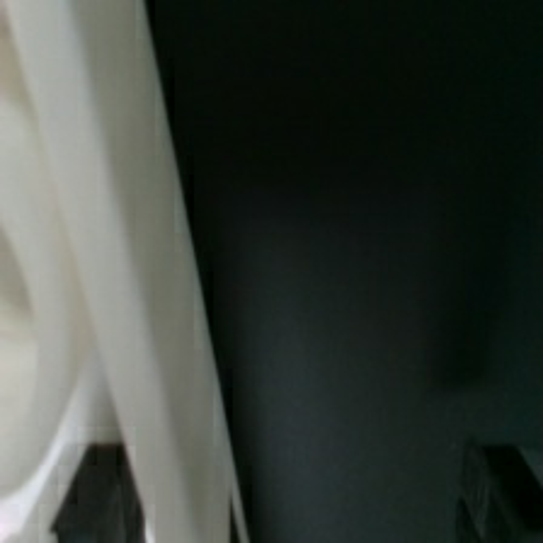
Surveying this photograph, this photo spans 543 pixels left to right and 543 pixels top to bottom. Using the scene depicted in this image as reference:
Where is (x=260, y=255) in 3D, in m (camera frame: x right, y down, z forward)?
(-0.004, -0.002, 0.091)

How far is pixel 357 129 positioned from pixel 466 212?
3.0 centimetres

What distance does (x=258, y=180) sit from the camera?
87 mm

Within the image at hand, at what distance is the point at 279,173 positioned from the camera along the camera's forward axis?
87 mm

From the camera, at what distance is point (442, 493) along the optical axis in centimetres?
11.1

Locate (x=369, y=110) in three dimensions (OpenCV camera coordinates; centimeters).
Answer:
(2.1, -2.0, 8.5)

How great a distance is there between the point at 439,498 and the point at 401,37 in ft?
0.245

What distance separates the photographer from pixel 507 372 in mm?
103

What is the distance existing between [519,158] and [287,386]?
0.209 feet

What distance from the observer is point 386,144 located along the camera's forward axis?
8.7 cm

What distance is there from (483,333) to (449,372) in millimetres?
10

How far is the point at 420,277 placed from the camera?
95 millimetres

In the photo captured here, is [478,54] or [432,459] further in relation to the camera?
[432,459]

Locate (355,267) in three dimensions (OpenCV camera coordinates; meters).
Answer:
(0.020, 0.000, 0.094)

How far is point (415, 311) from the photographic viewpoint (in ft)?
0.320

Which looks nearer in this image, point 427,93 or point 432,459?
point 427,93

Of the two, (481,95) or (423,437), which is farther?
(423,437)

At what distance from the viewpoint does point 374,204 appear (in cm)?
9.0

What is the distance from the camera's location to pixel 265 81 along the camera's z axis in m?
0.082

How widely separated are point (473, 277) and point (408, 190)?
0.023 m
